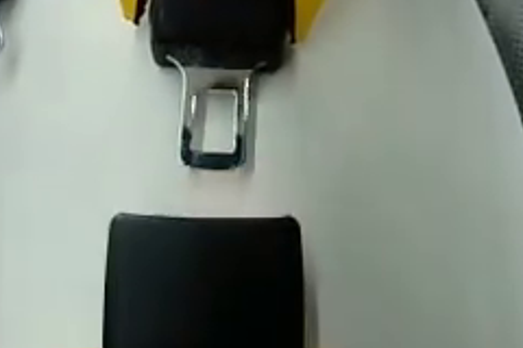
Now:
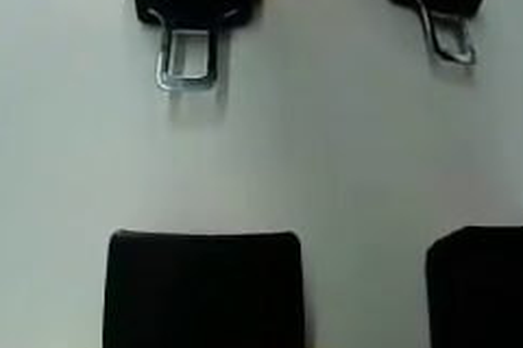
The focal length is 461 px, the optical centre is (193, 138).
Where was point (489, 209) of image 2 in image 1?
[223, 196]
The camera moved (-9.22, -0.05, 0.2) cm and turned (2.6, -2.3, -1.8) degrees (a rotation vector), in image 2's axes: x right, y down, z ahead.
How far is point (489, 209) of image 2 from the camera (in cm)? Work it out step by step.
In image 1: (223, 196)
Lens distortion: too large to triangulate
Estimated depth: about 14.0 cm
